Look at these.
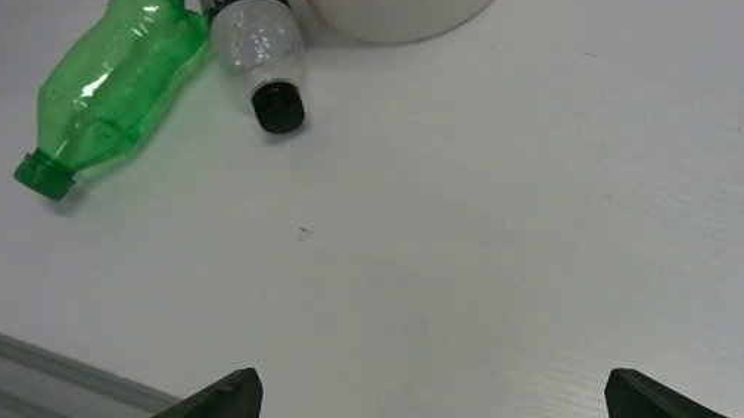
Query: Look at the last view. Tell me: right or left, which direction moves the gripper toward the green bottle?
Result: left
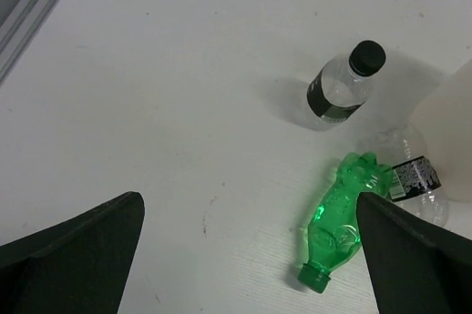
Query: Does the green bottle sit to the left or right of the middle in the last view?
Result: right
